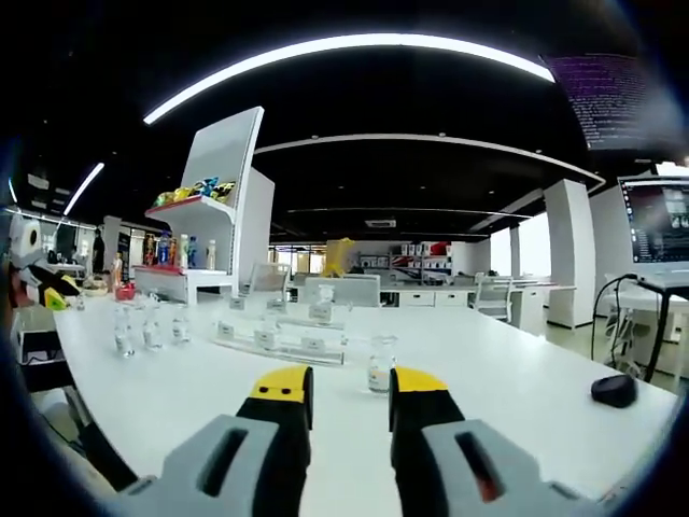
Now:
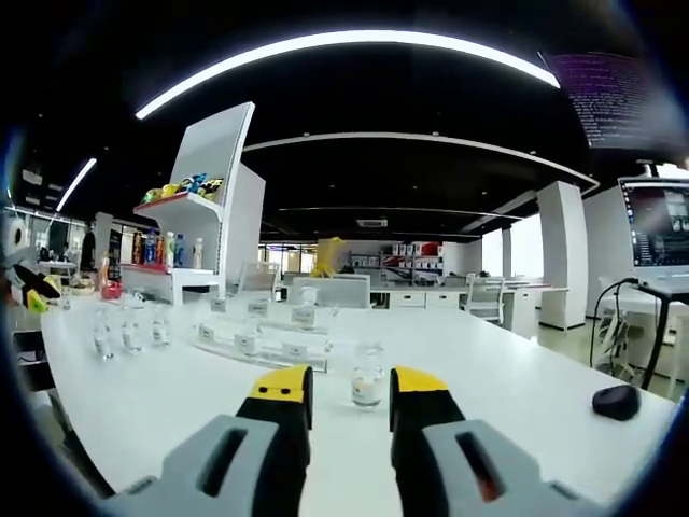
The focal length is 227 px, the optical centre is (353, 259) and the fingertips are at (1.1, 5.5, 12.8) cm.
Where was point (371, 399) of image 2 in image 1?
[386, 385]
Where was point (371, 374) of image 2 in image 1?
[387, 362]
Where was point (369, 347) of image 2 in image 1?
[385, 338]
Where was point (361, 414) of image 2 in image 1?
[377, 399]
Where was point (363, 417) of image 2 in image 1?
[379, 402]
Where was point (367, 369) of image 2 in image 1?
[383, 358]
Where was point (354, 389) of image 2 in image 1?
[371, 377]
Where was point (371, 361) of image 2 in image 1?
[387, 349]
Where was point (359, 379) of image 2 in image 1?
[375, 368]
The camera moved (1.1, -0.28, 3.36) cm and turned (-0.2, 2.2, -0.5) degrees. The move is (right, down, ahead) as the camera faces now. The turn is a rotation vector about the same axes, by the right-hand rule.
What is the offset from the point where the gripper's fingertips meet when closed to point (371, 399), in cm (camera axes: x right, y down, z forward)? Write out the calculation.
Same point in image 1: (386, 385)
Lens distortion: too large to triangulate
Depth ≈ 26.8 cm
Right of the camera ≈ 2.5 cm
Down from the camera ≈ 19.2 cm
Offset = (right, down, depth) − fingertips = (2.5, 19.2, 26.8) − (1.1, 5.5, 12.8) = (1.4, 13.7, 14.0) cm
Between the fingers? no
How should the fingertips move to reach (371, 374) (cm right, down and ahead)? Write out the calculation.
Same point in image 1: (387, 362)
Lens distortion: too large to triangulate
Depth ≈ 27.4 cm
Right of the camera ≈ 2.4 cm
Down from the camera ≈ 15.4 cm
Offset = (right, down, depth) − fingertips = (2.4, 15.4, 27.4) − (1.1, 5.5, 12.8) = (1.3, 9.9, 14.6) cm
Between the fingers? no
